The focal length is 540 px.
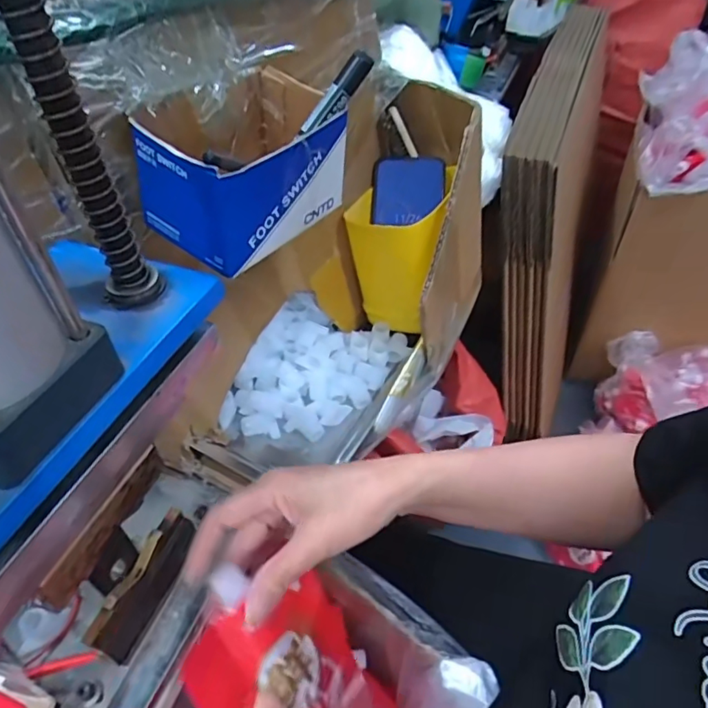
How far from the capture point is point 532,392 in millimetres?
1074

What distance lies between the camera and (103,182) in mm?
259

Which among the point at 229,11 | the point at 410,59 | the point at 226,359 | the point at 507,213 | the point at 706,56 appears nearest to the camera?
the point at 229,11

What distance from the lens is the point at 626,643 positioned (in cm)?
24.1

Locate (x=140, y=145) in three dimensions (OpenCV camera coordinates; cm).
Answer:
(-12.5, -12.2, 31.3)

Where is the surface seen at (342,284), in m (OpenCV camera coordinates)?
(-0.012, -0.074, 0.565)

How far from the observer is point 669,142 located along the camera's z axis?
1054mm

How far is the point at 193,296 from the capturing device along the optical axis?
0.975ft

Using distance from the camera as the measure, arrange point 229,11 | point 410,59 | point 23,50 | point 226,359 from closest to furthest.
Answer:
point 23,50
point 229,11
point 226,359
point 410,59

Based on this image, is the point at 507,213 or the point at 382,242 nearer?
the point at 382,242

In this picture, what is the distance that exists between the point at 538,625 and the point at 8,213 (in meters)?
0.529

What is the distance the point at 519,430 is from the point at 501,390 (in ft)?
0.311

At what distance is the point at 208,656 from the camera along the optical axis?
31.0cm

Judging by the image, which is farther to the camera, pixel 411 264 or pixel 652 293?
pixel 652 293

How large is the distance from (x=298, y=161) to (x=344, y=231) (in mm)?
205

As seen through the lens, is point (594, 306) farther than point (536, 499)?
Yes

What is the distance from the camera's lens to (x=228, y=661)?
31.6 centimetres

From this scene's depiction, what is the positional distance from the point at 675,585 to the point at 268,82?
1.265 ft

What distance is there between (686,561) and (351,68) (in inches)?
12.63

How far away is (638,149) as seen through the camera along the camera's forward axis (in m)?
1.178

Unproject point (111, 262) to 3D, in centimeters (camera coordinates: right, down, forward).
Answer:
(-12.9, -4.9, 28.4)

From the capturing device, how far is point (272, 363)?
519 millimetres

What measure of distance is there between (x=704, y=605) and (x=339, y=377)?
357 mm
